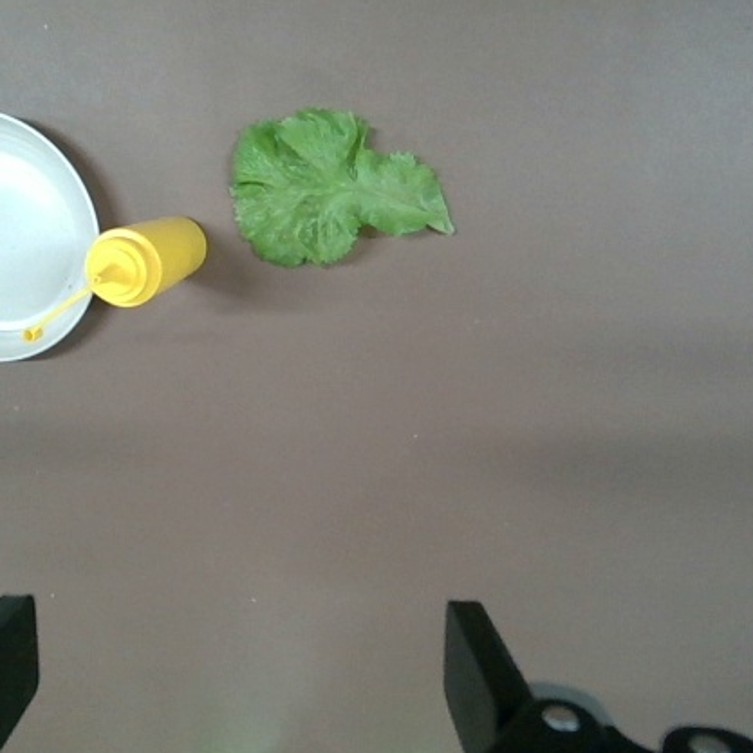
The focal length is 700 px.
<question>Sweeping your eyes left to right across the picture, which one do you see second, the yellow squeeze bottle at (143, 264) or the green lettuce leaf?</question>
<answer>the green lettuce leaf</answer>
<question>To tow the yellow squeeze bottle at (143, 264) closer to the centre of the photo, which side of it should the rope be tied to, left or right?</question>
<answer>right</answer>
